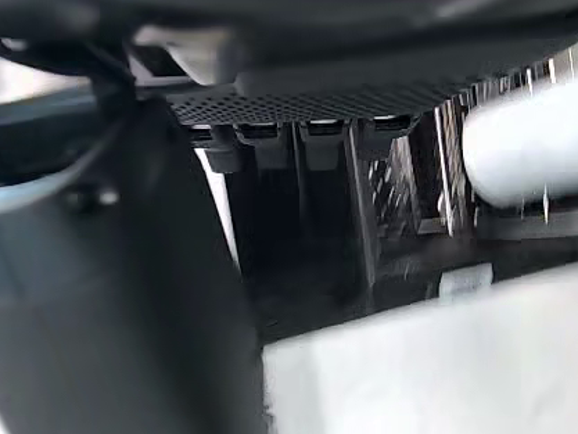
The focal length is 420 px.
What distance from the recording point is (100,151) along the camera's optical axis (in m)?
0.046

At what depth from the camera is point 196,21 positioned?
0.153ft

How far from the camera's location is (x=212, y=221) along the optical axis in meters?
0.064

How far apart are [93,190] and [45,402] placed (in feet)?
0.084

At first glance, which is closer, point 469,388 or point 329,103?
point 329,103

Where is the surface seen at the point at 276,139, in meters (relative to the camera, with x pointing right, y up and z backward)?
(-0.004, 0.023, -0.125)

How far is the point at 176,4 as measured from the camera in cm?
4.5

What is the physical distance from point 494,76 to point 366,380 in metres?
0.269

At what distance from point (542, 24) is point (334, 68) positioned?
0.083ft

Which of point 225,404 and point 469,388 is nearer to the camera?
point 225,404

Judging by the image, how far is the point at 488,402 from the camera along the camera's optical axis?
1.095 feet

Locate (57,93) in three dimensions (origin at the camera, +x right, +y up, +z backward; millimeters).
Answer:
(-26, 14, -48)

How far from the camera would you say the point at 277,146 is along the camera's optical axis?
12.9cm

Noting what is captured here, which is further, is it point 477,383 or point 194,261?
point 477,383

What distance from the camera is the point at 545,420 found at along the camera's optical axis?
0.357m

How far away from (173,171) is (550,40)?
2.01 inches

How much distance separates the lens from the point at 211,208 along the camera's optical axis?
0.214 ft
